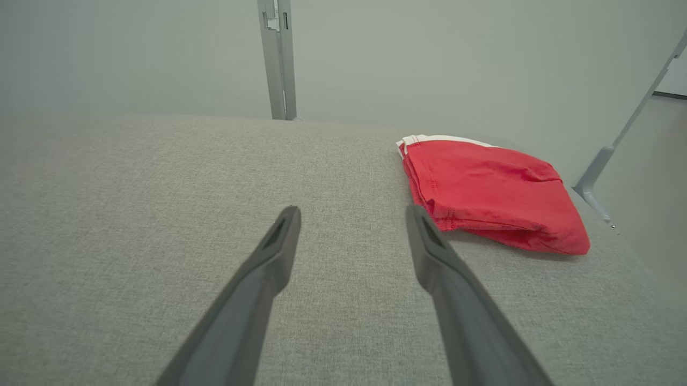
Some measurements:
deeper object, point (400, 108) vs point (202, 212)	point (400, 108)
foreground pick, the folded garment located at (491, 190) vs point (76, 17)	the folded garment located at (491, 190)
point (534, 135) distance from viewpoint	73.1 centimeters
